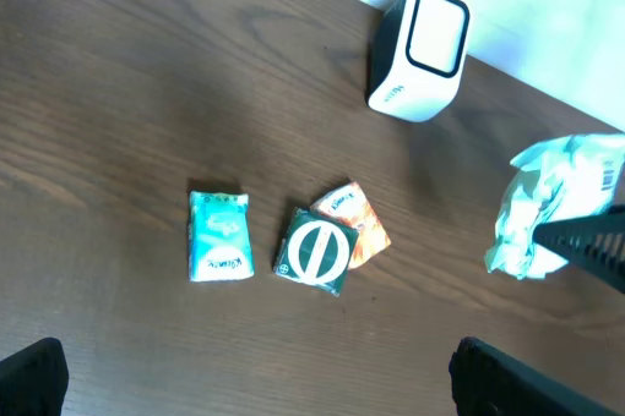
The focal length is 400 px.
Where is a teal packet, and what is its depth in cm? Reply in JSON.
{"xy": [221, 250], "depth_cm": 33.0}
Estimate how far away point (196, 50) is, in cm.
40.1
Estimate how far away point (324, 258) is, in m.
0.358
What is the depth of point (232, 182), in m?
0.383
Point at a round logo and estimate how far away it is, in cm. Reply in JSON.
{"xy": [330, 233], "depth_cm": 36.0}
